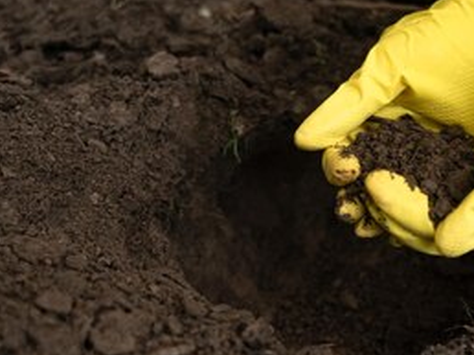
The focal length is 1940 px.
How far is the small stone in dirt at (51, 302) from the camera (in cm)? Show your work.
Edges: (36, 297), (73, 305)
Physical size ≈ 2.2 cm
Size in pixels = sqrt((73 - 36)^2 + (305 - 297)^2) = 38 px
Depth = focal length * physical size / size in pixels = 1940 * 2.2 / 38 = 112.3 cm
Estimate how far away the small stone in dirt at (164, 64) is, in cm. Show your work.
Edges: (144, 64), (180, 64)
Physical size ≈ 2.5 cm
Size in pixels = 180 - 144 = 36 px
Depth = focal length * physical size / size in pixels = 1940 * 2.5 / 36 = 134.7 cm
